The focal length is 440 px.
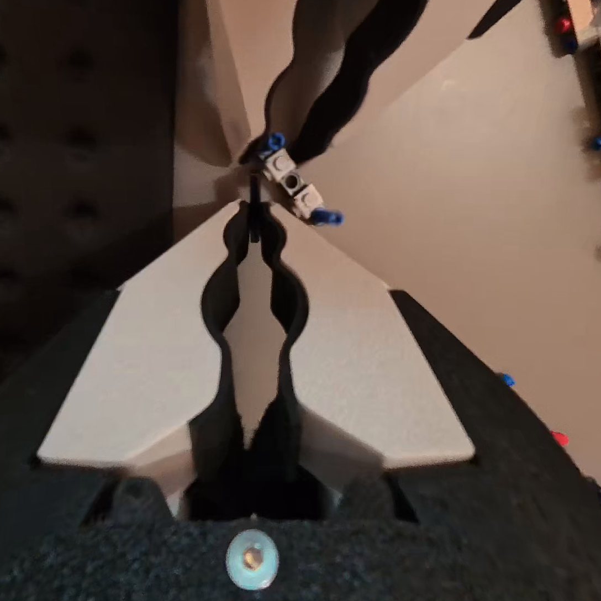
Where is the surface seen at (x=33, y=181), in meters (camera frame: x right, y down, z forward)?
(-0.080, -0.036, 0.123)

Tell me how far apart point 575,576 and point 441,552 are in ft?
0.055

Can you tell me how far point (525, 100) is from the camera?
17.3cm

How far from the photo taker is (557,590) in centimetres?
5.7

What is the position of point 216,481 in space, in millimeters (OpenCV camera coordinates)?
(-36, 73, 190)

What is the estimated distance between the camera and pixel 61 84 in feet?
0.383

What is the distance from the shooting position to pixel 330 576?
2.06 inches

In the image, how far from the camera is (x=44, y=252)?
131mm

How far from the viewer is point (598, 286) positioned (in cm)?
20.8

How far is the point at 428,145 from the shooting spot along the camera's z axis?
0.558 ft

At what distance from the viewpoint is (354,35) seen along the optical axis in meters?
0.117

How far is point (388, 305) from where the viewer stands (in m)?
0.094

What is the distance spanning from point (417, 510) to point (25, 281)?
0.127 meters

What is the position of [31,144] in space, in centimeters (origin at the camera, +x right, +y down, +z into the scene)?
(-8.0, -4.7, 12.0)

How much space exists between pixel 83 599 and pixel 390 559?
0.109 ft
